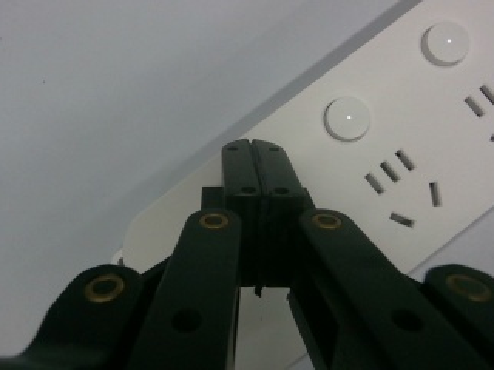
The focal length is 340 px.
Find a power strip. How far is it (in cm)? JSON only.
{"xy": [414, 134], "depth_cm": 10.8}
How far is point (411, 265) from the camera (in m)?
0.105
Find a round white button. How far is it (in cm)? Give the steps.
Location: (446, 40)
Opposite edges: (422, 43), (468, 43)
Size in the image = 468 - 422 = 46 px
True size ≈ 1.5 cm
Depth = focal length × true size / size in the image = 340 × 1.5 / 46 = 11.1 cm
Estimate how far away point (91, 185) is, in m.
0.144
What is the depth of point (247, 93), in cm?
14.5
